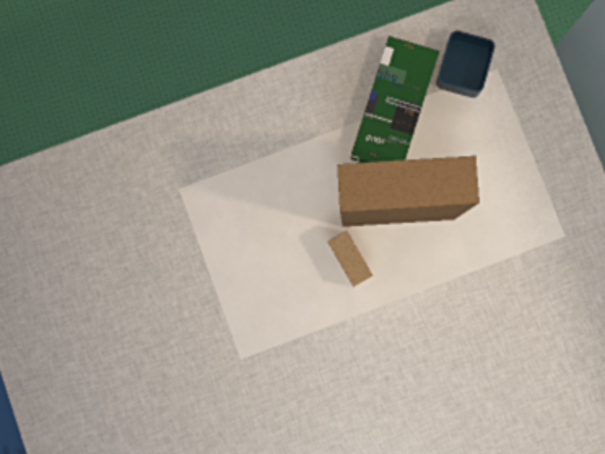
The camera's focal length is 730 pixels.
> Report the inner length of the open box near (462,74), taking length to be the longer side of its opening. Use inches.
3
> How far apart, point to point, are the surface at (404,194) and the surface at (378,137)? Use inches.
8
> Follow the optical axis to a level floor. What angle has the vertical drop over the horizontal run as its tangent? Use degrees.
84
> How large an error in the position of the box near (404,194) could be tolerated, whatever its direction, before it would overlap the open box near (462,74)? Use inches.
5
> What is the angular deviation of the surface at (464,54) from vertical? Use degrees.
90
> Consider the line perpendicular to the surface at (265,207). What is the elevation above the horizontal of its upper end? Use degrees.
90
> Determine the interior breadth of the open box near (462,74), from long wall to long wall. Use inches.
2
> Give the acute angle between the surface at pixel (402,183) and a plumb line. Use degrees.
90
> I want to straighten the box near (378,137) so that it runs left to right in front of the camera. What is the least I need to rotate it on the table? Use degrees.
72
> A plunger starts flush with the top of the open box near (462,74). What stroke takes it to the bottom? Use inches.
1
